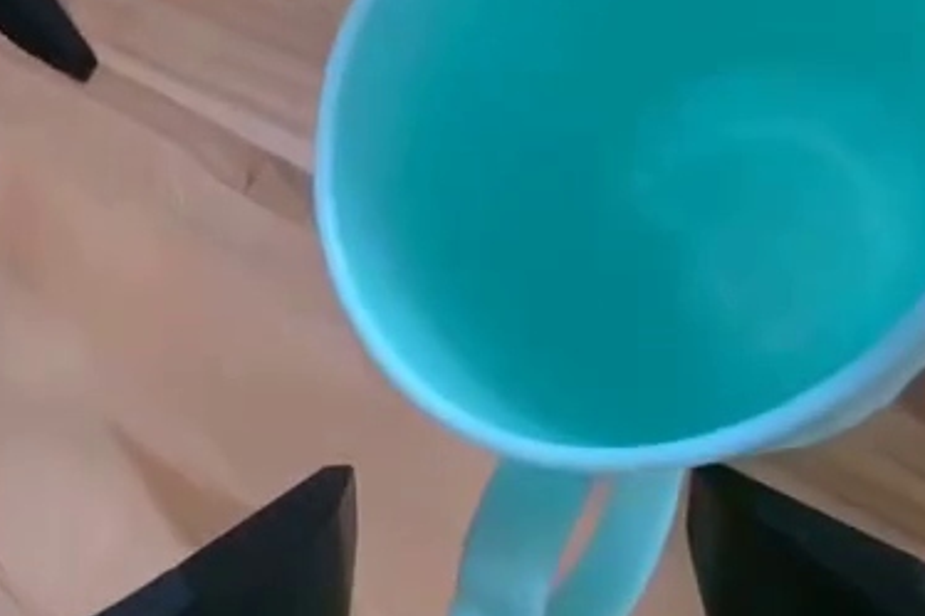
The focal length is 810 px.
- Check the distance from my fingertips to the smooth round teal mug at (683, 119). Give it in mm. Leave out the unit.
= 85
